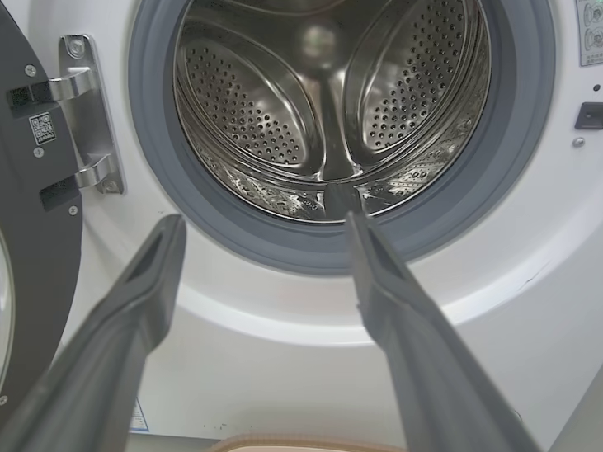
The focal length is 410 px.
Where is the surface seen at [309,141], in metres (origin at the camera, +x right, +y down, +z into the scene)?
(0.014, -0.156, 0.748)

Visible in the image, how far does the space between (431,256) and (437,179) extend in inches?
3.26

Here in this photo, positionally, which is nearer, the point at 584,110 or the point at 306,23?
the point at 584,110

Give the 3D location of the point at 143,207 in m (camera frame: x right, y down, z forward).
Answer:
(-0.154, -0.018, 0.387)

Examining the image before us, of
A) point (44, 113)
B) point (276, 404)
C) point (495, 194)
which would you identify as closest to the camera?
point (44, 113)

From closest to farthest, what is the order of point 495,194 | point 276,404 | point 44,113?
point 44,113
point 495,194
point 276,404

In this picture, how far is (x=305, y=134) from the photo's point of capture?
74.0cm

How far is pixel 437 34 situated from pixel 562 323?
1.564 feet

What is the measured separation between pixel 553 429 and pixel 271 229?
0.433 m

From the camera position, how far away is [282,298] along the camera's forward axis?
0.444 meters

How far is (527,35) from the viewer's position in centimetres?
29.5

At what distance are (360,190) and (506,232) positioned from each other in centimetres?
37.7

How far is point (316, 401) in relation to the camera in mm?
507

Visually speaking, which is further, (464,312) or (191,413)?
(191,413)

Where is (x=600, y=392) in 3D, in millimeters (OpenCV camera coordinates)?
(465, 260, 668)

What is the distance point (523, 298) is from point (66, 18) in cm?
47.1

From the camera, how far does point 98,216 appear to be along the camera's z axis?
1.262 feet

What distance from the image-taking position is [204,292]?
0.442 meters

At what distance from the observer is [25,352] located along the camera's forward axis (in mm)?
307

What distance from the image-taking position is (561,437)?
606 millimetres

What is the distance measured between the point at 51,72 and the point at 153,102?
0.083 metres

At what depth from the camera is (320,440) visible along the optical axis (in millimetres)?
443

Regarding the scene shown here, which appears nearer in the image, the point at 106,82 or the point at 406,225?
the point at 106,82
